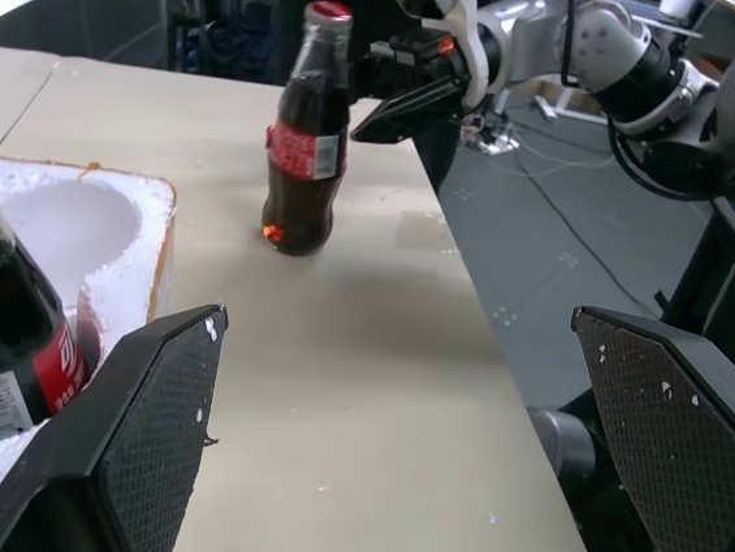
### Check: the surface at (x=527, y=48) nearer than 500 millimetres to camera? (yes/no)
yes

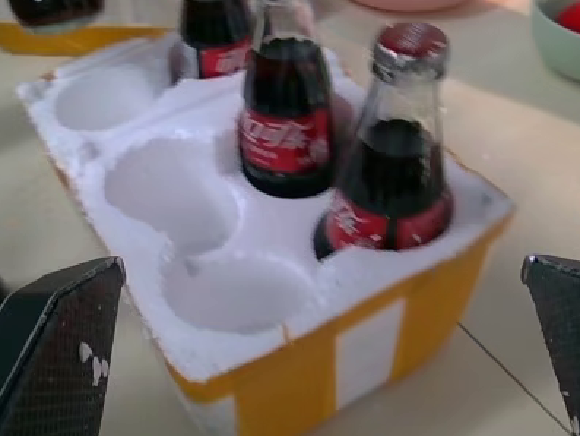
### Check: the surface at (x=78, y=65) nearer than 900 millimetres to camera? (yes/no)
yes

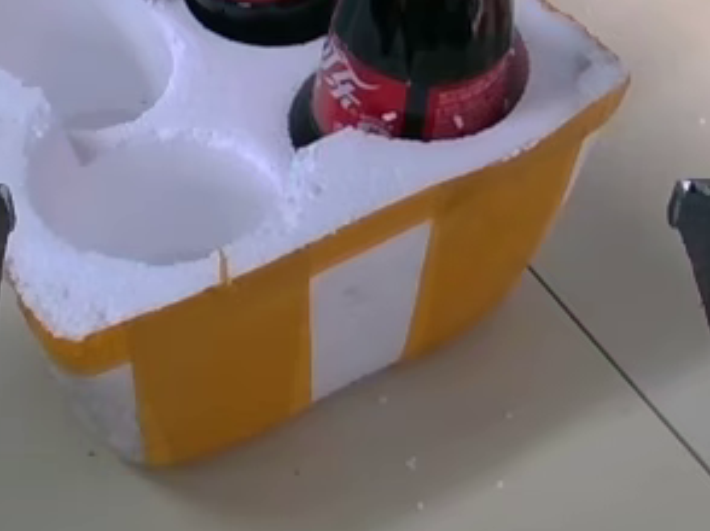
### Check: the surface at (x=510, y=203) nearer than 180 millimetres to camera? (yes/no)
no

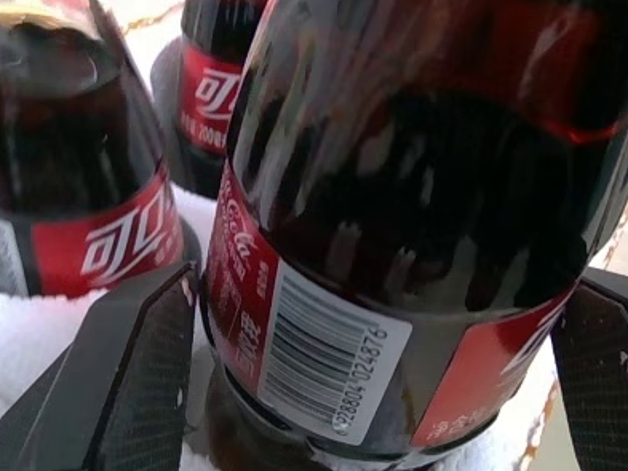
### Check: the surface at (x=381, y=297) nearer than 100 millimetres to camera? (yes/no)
yes

